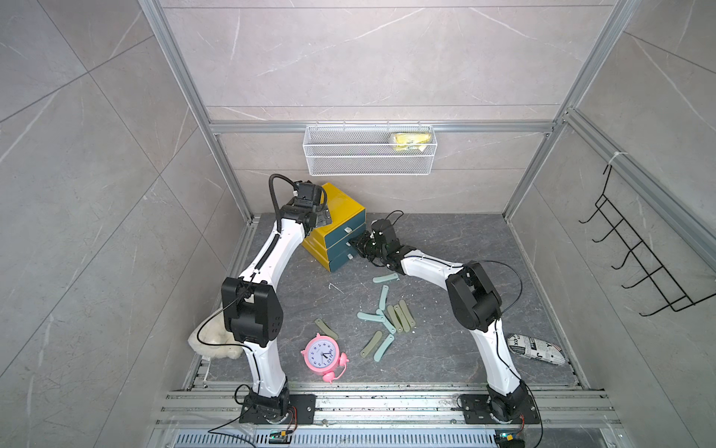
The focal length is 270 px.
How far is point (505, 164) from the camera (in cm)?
106.7
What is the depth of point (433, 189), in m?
1.169
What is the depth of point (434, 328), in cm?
90.1
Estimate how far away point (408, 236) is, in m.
1.158
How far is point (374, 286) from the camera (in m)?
1.001
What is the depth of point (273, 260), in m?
0.544
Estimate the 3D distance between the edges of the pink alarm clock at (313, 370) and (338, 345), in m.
0.099
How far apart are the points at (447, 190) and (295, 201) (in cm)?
71.4
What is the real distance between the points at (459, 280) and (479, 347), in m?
0.186
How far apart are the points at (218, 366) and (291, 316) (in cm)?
25.3
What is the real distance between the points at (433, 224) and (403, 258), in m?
0.514
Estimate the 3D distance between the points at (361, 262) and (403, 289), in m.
0.191
